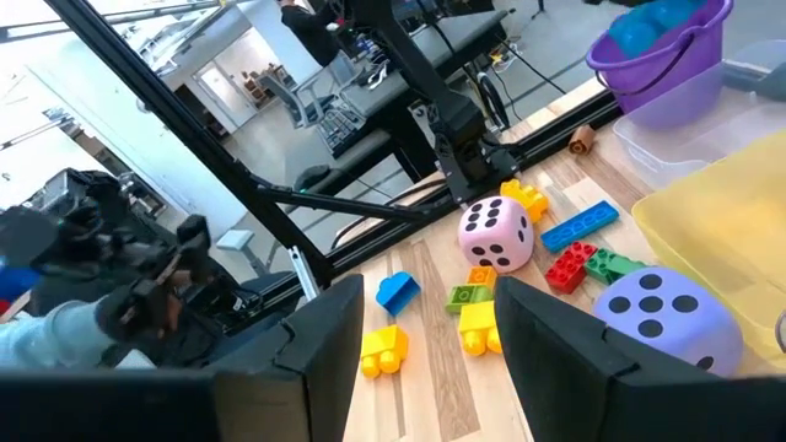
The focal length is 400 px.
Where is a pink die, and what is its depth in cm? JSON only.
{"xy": [496, 231], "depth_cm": 50.9}
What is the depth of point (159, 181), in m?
3.845
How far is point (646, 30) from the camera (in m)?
0.568
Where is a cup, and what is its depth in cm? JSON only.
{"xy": [665, 55], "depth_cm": 48.3}
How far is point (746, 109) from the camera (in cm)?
51.4
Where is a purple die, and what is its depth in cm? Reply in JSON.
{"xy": [658, 311], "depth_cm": 31.6}
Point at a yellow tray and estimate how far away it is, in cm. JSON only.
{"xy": [720, 233], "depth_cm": 41.8}
